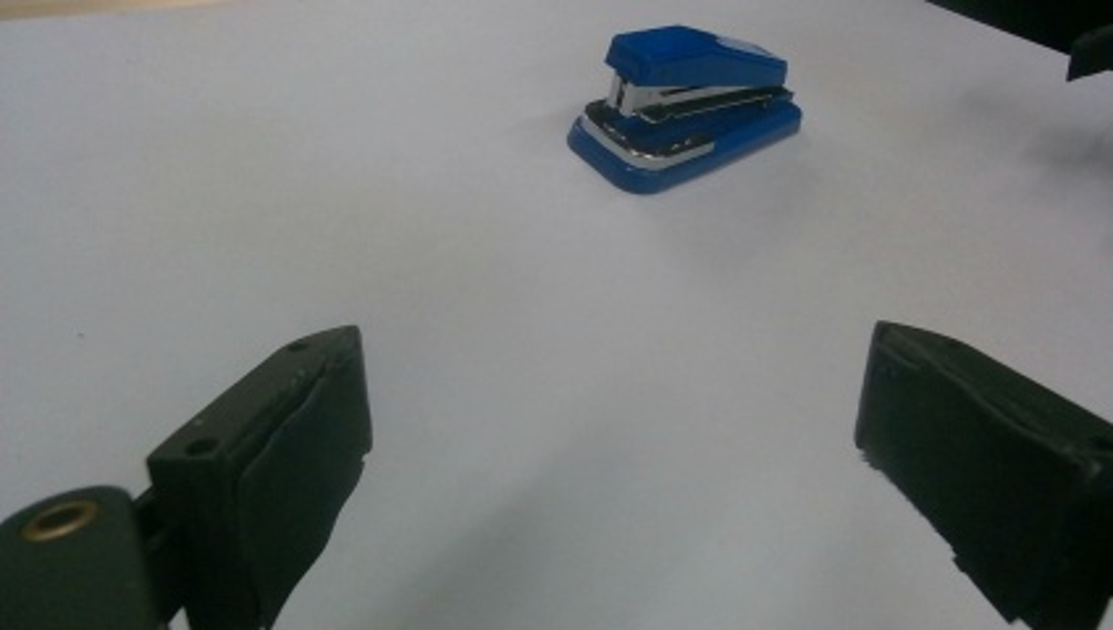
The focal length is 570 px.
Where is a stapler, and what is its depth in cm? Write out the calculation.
Position in the image: (696, 106)
Edge pixels: (567, 141), (777, 57)
Size in the image = √((777 - 567)² + (141 - 57)²) = 226 px
Real size ≈ 11.5 cm
Depth = focal length × real size / size in the image = 570 × 11.5 / 226 = 29.0 cm
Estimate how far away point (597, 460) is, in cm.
16.6
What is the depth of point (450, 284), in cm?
20.3
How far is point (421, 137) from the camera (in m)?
0.262
